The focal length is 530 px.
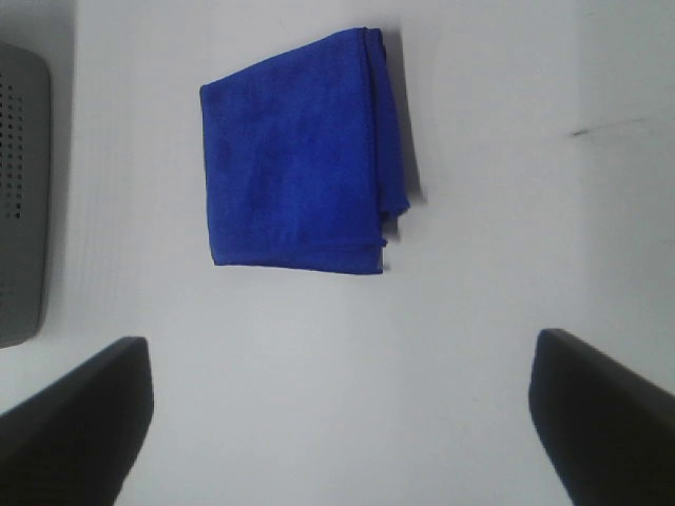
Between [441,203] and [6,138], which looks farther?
[6,138]

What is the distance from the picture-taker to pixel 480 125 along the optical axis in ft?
1.180

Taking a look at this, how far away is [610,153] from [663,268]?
0.074m

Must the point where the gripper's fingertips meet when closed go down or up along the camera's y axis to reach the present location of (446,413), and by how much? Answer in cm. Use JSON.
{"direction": "down", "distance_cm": 9.0}

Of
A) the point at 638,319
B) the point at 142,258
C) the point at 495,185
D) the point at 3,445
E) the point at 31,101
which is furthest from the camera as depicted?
the point at 31,101

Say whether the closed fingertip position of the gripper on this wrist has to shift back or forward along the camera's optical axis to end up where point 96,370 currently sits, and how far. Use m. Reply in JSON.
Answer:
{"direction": "back", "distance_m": 0.024}

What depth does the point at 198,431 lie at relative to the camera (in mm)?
467

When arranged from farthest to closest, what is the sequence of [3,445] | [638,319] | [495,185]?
1. [495,185]
2. [638,319]
3. [3,445]

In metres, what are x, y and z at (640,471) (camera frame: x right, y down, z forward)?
(0.046, 0.036, 0.081)

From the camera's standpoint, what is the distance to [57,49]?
0.584 metres

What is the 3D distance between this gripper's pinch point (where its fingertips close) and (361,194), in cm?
25.9

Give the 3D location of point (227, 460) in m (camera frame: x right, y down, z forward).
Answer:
(-0.093, 0.191, 0.450)

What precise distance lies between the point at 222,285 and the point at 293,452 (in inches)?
5.90

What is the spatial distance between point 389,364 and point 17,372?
1.491ft

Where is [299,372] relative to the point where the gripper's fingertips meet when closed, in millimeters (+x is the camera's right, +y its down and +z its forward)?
(-31, 78, 298)

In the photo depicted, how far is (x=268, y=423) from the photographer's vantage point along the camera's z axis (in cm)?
43.1

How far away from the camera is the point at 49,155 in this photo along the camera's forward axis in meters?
0.581

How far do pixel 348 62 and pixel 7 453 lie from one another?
1.153 feet

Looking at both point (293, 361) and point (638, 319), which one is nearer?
point (638, 319)

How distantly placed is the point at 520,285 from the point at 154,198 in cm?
34.1

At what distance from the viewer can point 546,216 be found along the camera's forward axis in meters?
0.336

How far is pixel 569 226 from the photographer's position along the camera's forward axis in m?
0.330

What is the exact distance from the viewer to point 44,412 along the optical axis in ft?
0.272

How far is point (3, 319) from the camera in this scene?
0.540 m

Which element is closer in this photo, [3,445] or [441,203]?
[3,445]

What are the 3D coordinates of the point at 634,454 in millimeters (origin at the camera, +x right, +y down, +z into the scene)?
(46, 34, 83)

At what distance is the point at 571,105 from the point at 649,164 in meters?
0.058
